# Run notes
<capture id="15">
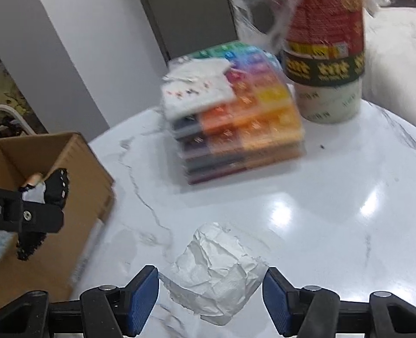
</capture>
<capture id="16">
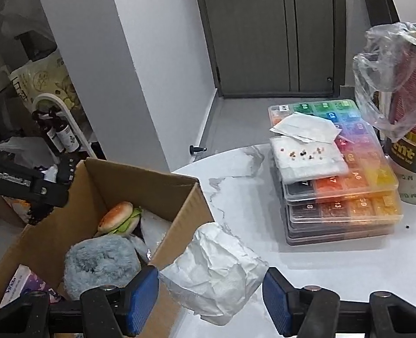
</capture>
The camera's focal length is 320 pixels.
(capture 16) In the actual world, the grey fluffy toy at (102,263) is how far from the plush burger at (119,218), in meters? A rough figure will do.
about 0.07 meters
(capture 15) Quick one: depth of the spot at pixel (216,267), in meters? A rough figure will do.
about 0.13 meters
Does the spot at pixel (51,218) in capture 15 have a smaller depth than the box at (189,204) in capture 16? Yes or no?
yes
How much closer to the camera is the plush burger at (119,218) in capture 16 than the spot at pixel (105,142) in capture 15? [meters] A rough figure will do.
0.11 meters
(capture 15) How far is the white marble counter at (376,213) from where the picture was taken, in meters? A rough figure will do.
about 0.27 meters
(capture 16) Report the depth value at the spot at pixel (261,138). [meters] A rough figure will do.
about 1.66 meters
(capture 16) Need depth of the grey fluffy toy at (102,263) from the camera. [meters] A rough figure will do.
about 0.28 meters
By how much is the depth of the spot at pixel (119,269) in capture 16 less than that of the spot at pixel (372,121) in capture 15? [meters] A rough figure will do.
0.07 meters
